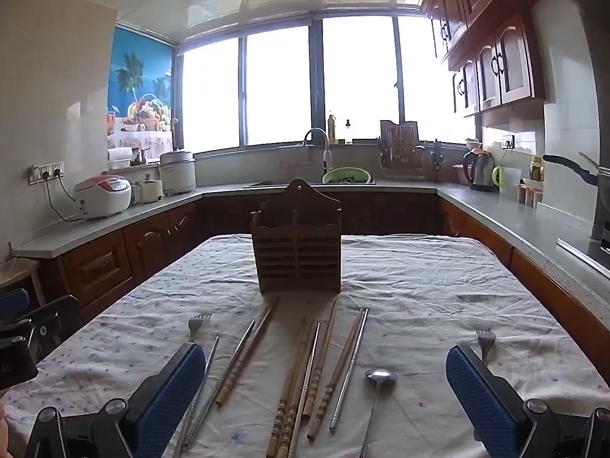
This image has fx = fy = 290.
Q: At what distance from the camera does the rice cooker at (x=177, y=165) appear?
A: 1692 mm
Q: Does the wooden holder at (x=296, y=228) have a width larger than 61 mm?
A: Yes
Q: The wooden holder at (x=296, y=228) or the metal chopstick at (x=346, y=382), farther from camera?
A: The wooden holder
